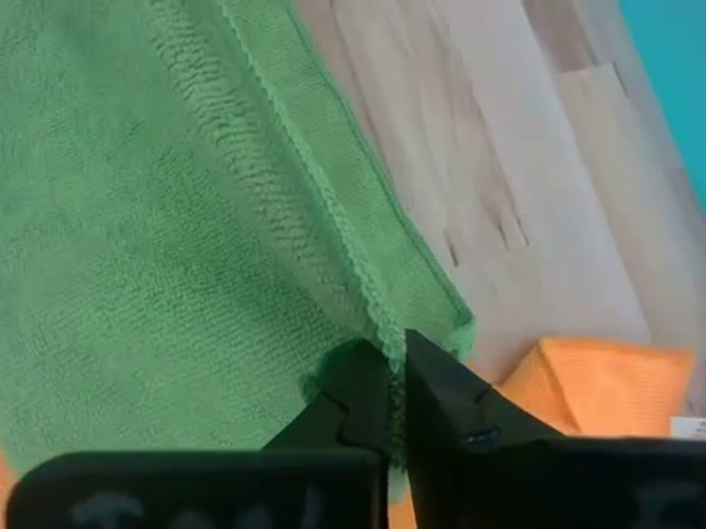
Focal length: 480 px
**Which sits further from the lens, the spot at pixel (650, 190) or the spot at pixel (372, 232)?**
spot at pixel (650, 190)

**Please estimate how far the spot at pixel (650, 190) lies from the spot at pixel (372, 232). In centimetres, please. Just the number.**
14.6

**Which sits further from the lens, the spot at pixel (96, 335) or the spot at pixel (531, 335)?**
spot at pixel (531, 335)

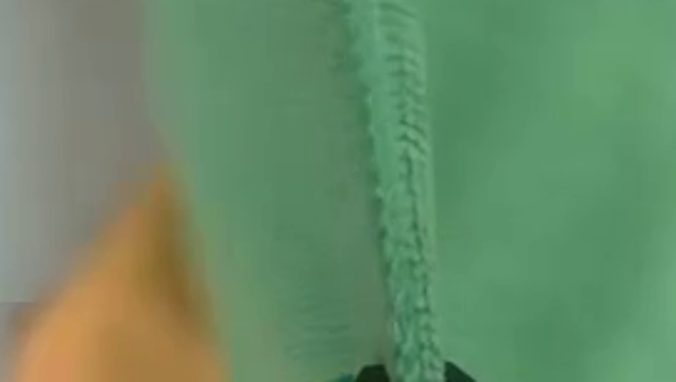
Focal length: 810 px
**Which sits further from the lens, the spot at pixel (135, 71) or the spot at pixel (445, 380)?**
spot at pixel (135, 71)

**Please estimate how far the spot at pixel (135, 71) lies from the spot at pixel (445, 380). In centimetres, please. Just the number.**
15.7

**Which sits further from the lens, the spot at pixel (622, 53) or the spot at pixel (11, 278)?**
spot at pixel (622, 53)

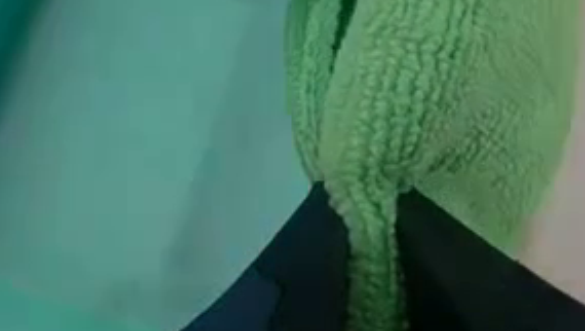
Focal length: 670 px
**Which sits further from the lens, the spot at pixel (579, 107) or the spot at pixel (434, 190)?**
spot at pixel (579, 107)

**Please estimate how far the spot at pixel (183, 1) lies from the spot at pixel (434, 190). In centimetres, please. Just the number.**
18.7

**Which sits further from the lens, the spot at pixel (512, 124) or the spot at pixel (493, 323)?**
spot at pixel (512, 124)

